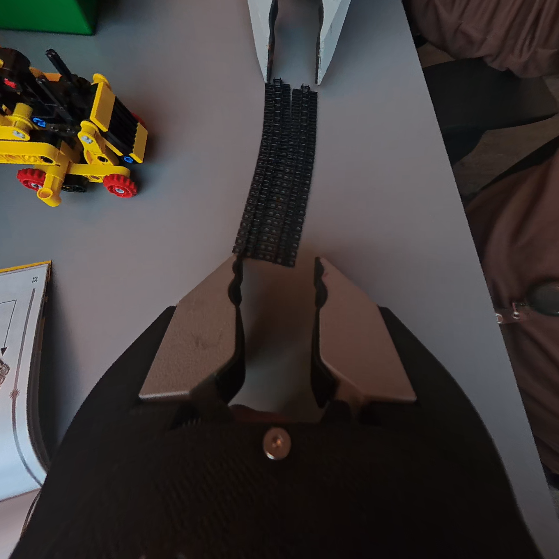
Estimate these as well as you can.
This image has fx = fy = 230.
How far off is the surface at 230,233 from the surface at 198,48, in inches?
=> around 6.8 inches
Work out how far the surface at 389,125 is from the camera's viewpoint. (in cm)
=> around 19.7 centimeters
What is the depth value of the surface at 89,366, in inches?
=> around 5.2 inches
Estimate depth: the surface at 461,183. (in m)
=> around 1.092 meters
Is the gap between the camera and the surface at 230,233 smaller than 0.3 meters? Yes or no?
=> yes
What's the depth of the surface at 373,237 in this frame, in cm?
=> around 16.9 centimeters
